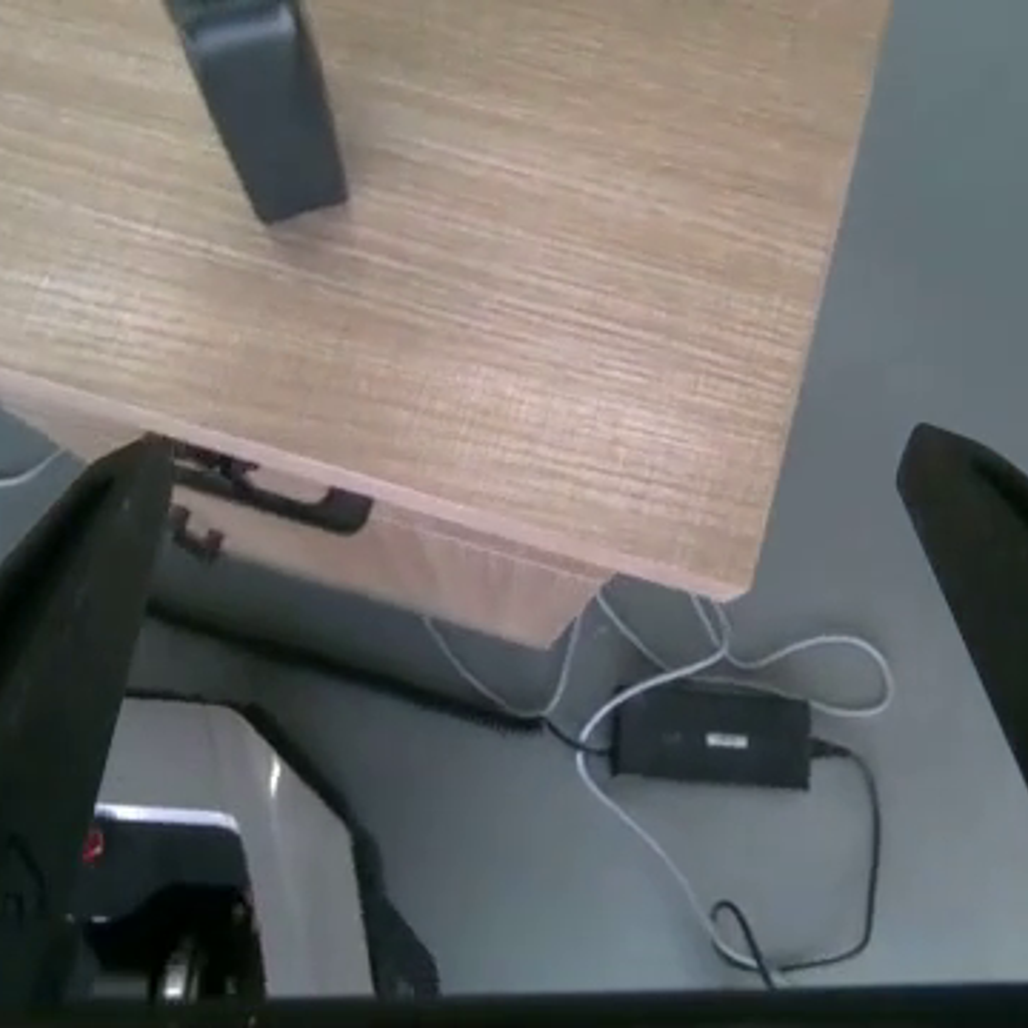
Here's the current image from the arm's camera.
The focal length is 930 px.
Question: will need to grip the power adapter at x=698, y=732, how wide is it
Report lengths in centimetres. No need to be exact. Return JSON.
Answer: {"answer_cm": 10}

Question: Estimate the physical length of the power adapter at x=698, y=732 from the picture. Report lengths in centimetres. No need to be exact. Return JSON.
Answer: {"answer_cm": 21}

